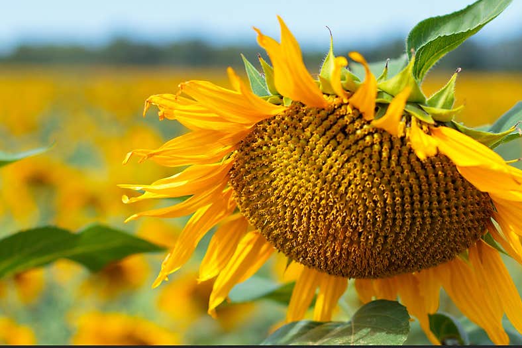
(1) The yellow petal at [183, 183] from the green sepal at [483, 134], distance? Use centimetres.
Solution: 19.0
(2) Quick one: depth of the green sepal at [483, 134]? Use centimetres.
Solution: 57.3
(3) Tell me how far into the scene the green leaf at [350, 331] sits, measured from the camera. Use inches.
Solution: 23.9
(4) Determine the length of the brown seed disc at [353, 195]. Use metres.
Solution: 0.156
